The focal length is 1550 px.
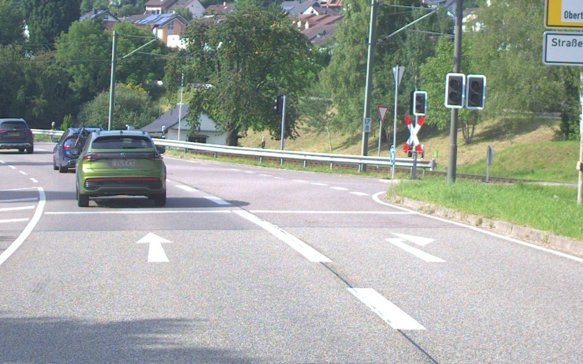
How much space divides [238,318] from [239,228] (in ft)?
35.6

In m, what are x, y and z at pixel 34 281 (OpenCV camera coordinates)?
(-2.53, 0.97, 15.24)

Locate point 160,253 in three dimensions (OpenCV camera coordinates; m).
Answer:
(-1.57, 0.86, 18.63)

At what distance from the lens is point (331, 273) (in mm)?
16297

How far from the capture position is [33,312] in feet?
41.8

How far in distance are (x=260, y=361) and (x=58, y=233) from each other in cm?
1194

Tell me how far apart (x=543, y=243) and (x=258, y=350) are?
35.6 ft

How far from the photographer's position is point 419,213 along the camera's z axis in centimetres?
2781

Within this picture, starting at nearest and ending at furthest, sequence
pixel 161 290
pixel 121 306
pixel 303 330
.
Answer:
pixel 303 330 < pixel 121 306 < pixel 161 290

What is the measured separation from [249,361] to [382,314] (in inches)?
113

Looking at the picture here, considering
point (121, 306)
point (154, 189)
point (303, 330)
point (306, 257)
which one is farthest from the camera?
point (154, 189)

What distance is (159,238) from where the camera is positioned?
21057 mm

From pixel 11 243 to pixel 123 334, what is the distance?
8.77 meters

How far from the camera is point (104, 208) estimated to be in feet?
93.2

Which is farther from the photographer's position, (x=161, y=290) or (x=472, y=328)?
(x=161, y=290)

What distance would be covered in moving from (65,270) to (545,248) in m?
6.67

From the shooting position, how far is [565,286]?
605 inches

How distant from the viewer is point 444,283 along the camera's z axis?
15.3 meters

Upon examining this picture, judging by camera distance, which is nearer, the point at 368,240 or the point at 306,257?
the point at 306,257

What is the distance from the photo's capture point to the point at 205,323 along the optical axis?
12.0 metres

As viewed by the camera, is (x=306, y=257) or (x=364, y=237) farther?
(x=364, y=237)

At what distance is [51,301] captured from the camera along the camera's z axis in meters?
13.6

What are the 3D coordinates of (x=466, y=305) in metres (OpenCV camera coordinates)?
(1.52, 1.07, 13.60)
